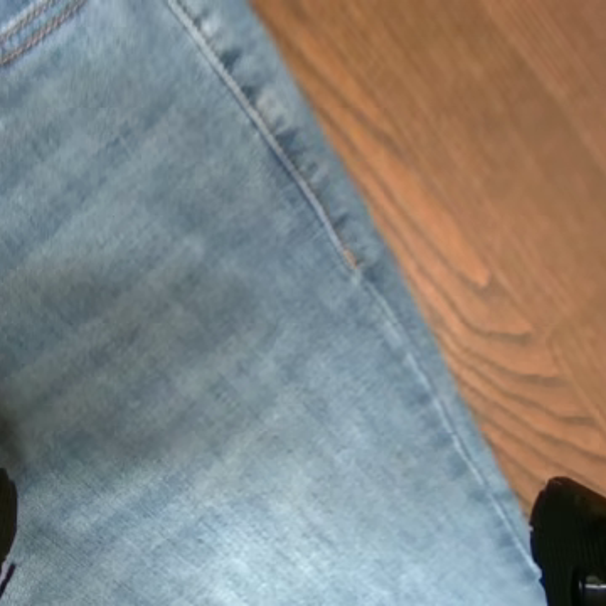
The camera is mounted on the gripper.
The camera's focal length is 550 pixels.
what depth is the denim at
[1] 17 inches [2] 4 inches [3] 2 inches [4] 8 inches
[4]
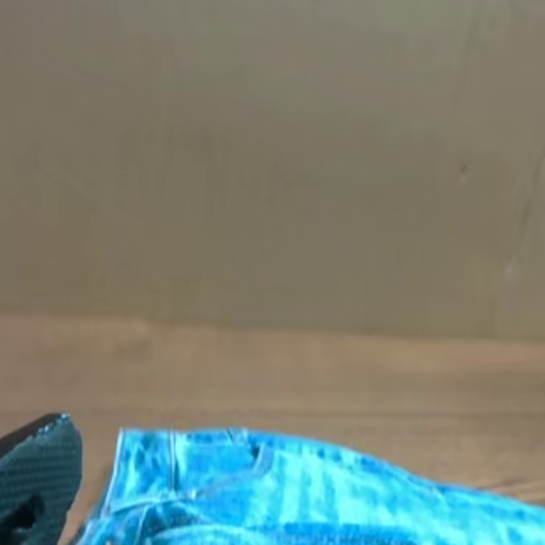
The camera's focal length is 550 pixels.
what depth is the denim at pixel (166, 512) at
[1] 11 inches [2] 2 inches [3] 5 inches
[1]
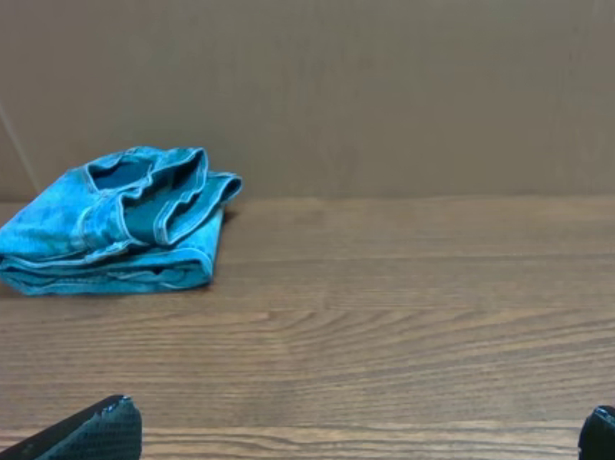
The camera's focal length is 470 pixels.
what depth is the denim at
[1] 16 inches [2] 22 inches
[1]
